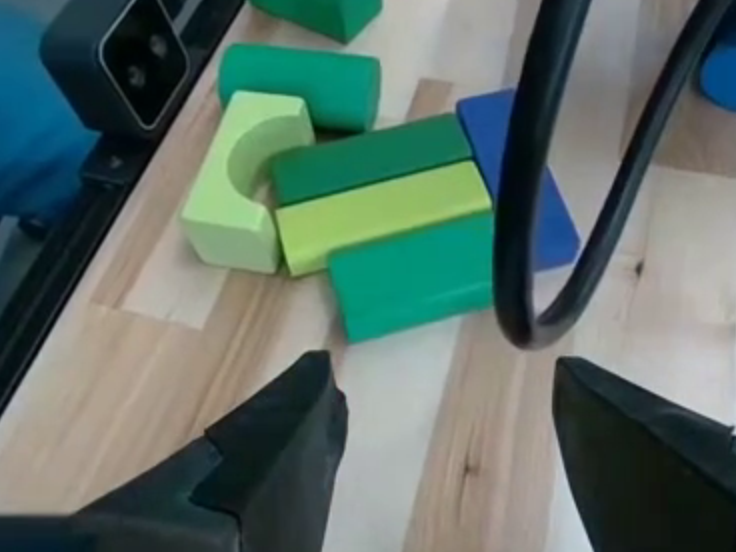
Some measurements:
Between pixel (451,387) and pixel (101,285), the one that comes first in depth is pixel (451,387).
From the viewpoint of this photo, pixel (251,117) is 239 mm away.
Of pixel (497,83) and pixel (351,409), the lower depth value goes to pixel (351,409).
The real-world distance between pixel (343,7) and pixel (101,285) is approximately 153 mm.
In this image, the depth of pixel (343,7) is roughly 280 mm.
